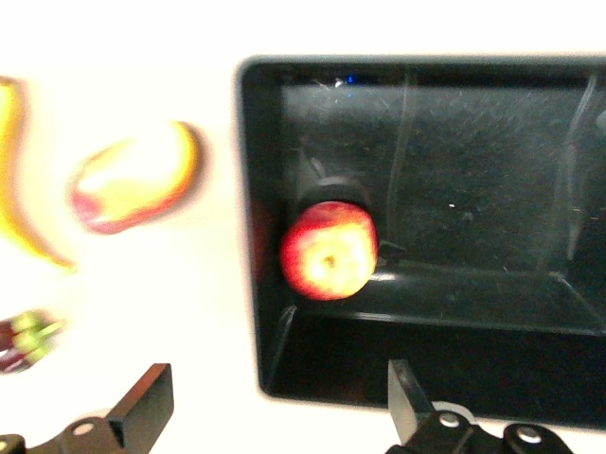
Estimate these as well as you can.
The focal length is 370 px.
Someone meant to say 'the right one' of the banana and the apple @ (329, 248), as the camera sees them, but said 'the left one' by mistake. Which did they intend, the apple or the banana? Format: JSON
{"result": "the apple"}

If this photo is mirrored horizontally, which side of the banana will the oblong red-yellow fruit @ (131, 182) be on, right or left? Format: JSON
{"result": "left"}

A mislabeled point sits on the oblong red-yellow fruit @ (131, 182) although it was supposed to mark the apple. Is the mistake an offset to the right or left? Format: JSON
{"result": "left"}

